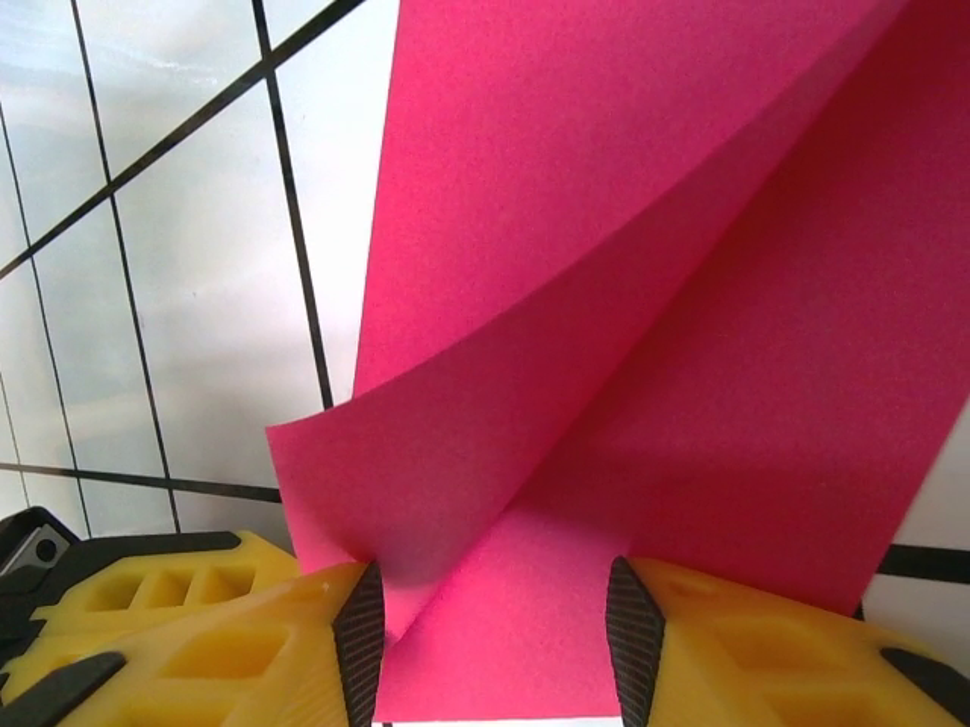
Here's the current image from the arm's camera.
The lateral correction needed for the paper at (611,364) is to the right.
Relative to where the jaws point in the wrist view, the paper at (611,364) is 3 cm up.
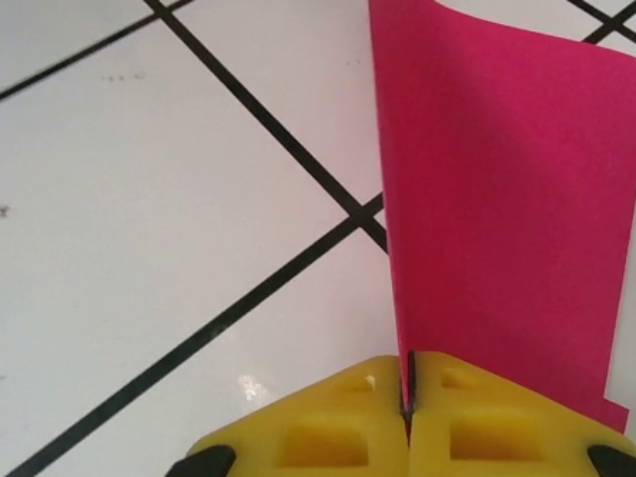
The lateral correction needed for the paper at (514,127) is to the right.
Relative to where the jaws point in the wrist view, the paper at (514,127) is 2 cm up.
